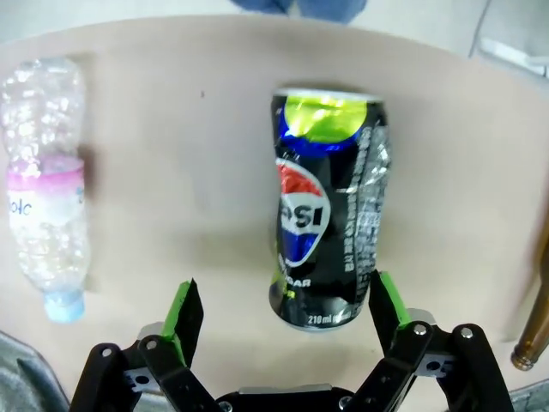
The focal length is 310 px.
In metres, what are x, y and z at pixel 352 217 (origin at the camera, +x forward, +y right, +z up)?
(0.126, 0.032, -0.002)

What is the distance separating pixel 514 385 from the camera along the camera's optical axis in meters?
0.23

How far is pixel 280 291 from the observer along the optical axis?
0.478ft

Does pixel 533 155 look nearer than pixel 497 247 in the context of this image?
Yes

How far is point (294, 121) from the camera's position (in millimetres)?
113

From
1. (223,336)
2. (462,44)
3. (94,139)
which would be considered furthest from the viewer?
(223,336)

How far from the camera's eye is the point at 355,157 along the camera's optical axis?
0.12m

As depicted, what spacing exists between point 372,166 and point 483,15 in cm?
13.1

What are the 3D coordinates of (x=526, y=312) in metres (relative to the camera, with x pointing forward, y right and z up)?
(0.192, 0.210, -0.083)

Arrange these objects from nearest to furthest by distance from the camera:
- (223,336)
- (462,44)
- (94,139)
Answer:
(462,44) < (94,139) < (223,336)

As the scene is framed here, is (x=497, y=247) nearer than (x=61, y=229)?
No

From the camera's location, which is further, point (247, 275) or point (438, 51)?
point (247, 275)

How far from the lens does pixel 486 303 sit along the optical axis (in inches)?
7.49

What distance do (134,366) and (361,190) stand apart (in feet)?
0.35

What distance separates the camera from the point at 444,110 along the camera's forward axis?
0.15 m

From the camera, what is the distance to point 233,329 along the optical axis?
8.24 inches

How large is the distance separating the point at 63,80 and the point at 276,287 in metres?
0.18

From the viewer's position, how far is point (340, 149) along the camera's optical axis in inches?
4.51

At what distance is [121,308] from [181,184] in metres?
0.12

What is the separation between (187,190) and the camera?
0.579ft

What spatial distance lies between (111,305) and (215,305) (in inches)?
3.43

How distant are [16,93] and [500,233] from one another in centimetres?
34.1

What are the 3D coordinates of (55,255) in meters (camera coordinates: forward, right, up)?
(0.155, -0.132, -0.026)
